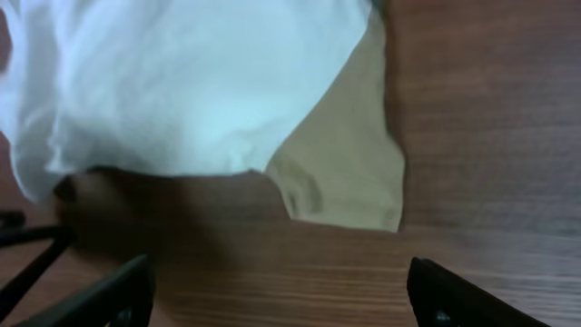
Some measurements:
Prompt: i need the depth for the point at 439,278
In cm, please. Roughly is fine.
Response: 8 cm

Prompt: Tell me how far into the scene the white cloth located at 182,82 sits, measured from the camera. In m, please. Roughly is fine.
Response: 0.23 m

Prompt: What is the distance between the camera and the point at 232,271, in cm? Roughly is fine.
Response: 25 cm

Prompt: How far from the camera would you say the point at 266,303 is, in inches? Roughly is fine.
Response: 10 in

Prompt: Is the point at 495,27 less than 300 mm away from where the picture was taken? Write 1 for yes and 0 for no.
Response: 1

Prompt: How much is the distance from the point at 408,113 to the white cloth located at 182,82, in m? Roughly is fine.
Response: 0.17 m

